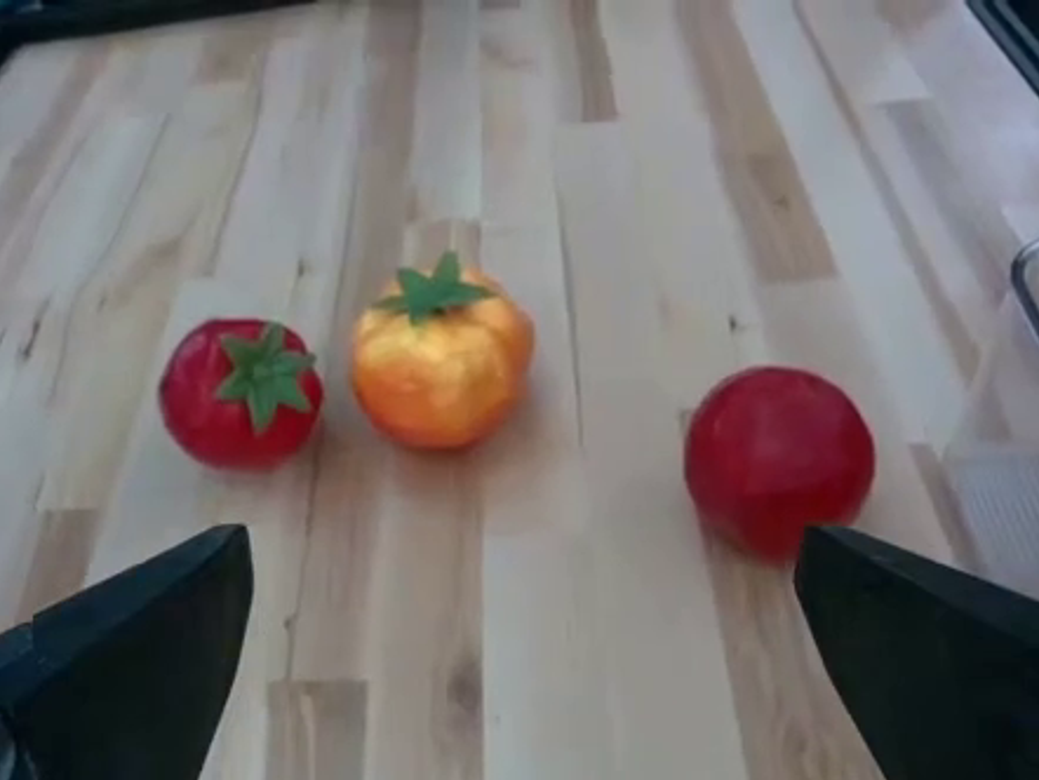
- A guess about which side of the green leafy cap at <262, 384> the fruit at <443, 337> is on turned out correct. Which side was guessed, left or right?
= right
- Which side of the fruit at <443, 337>, right or left from the camera's view, can a gripper come in from sideways with no risk of bumping the green leafy cap at <262, 384>?
= right
